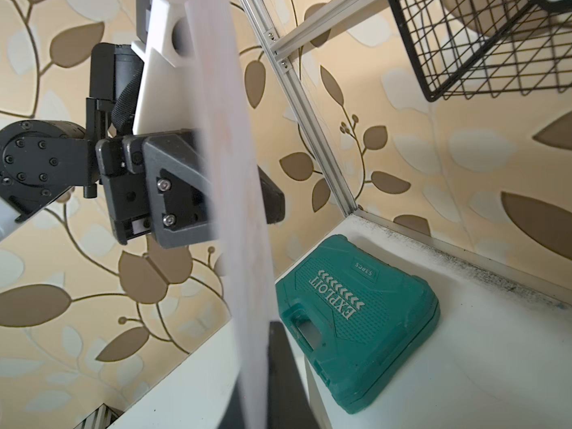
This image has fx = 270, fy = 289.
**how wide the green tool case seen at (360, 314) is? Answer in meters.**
Maybe 0.233 meters.

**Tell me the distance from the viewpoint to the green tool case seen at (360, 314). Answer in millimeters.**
The green tool case seen at (360, 314) sits about 399 millimeters away.

